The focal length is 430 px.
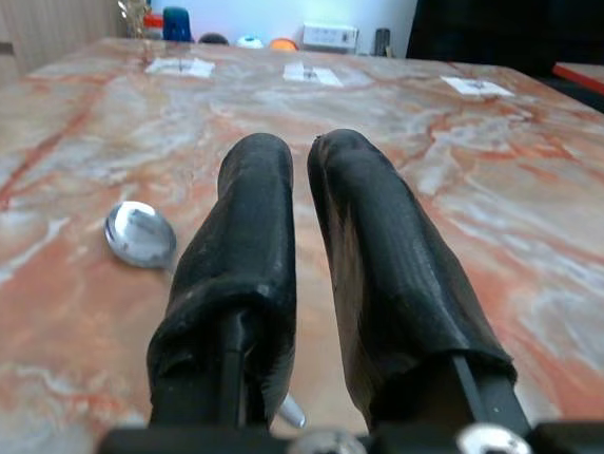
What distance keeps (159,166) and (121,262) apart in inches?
5.72

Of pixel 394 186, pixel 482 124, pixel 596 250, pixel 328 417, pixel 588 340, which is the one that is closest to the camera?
pixel 394 186

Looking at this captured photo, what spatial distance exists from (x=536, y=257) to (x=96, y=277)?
12.00 inches

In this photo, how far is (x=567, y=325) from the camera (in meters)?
0.261

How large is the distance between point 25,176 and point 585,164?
574 mm

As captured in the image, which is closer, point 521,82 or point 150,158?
point 150,158

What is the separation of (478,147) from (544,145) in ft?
0.320

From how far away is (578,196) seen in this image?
1.363 feet

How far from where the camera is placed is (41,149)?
1.328 feet

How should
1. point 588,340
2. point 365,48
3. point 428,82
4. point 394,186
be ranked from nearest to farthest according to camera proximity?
point 394,186 < point 588,340 < point 428,82 < point 365,48

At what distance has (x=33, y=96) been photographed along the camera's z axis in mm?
536

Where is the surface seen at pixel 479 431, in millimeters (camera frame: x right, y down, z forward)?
(24, 28, 60)

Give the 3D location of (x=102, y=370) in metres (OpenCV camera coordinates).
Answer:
(-0.096, 0.068, 0.205)

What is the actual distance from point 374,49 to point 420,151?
106.9cm

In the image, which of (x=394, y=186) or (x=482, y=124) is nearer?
(x=394, y=186)

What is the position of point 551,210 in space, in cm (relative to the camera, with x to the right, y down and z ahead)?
(22.3, -1.5, 38.7)

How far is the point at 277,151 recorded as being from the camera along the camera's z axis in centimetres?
9.0

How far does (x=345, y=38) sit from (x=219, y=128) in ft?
3.280

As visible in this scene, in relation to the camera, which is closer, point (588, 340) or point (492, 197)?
point (588, 340)

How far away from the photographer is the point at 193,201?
34.8cm

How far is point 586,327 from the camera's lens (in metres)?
0.261

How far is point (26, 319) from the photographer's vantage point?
0.228 meters

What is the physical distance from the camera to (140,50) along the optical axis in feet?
2.663
